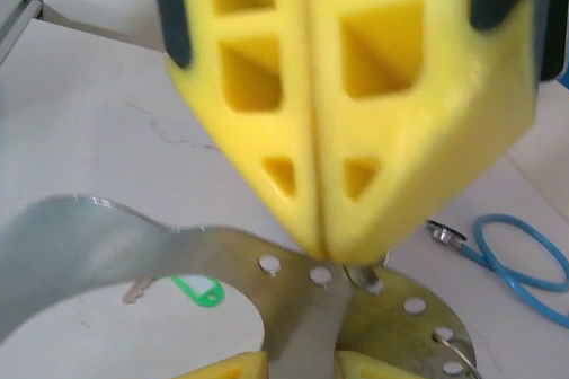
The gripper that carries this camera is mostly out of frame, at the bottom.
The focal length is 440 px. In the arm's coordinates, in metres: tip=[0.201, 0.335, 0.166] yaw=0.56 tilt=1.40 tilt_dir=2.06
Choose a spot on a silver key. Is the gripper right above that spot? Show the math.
Silver key: at (135, 291)
Where the gripper would land: (301, 373)
Error right in the image ≈ -0.052 m
Error up in the image ≈ 0.136 m
Image right, in the arm's axes = (cos(yaw), sin(yaw)) = (cos(0.56), sin(0.56)) = (0.847, 0.531)
Image up, in the arm's axes = (-sin(yaw), cos(yaw)) = (-0.531, 0.847)
Move = error right × image right + error up × image up = -0.052 × (0.847, 0.531) + 0.136 × (-0.531, 0.847) = (-0.116, 0.088) m
Target = tip + move = (0.201, 0.335) + (-0.116, 0.088) = (0.085, 0.423) m
Distance to move = √((-0.116)² + 0.088²) = 0.146 m
Lined up (within 0.02 m)? 0.146 ≥ 0.02, so no
